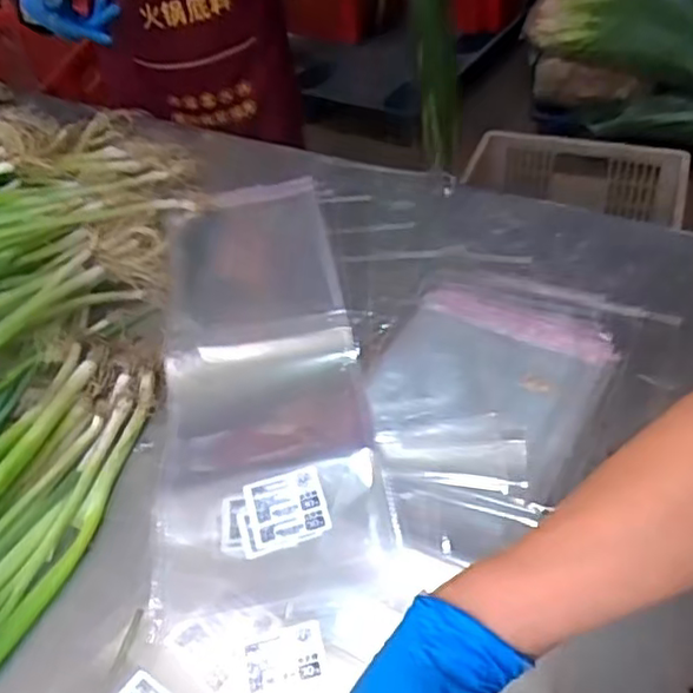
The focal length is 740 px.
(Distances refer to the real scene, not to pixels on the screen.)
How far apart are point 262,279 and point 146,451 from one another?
0.258 meters

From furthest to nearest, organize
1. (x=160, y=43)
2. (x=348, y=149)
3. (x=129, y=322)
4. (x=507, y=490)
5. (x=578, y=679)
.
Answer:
(x=348, y=149) → (x=160, y=43) → (x=129, y=322) → (x=507, y=490) → (x=578, y=679)

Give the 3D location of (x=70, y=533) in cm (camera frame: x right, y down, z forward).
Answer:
(-23.1, 15.6, 61.9)

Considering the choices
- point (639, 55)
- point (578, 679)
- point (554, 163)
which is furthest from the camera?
point (639, 55)

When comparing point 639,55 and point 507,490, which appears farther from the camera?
point 639,55

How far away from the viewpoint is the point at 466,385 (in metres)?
0.694

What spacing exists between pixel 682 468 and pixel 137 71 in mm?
1350

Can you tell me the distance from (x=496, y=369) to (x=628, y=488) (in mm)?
338

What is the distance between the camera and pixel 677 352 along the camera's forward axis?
705 mm

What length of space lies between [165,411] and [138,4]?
88.3cm

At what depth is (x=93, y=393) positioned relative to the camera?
2.315ft

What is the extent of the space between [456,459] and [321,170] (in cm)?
51.7

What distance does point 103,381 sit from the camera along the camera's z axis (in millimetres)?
715

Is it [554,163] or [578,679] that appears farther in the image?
[554,163]

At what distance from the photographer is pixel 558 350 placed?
72.2 centimetres

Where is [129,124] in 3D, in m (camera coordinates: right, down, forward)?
(-0.334, -0.341, 1.138)

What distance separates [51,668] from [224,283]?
1.405 ft

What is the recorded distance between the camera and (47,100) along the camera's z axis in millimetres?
1214

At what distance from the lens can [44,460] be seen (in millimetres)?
658

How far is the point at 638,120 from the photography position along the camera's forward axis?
2.214m

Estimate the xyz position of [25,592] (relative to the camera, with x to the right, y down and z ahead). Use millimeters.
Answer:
(-253, 194, 584)

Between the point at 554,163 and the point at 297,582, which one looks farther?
the point at 554,163

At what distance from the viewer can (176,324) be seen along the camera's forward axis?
0.801m
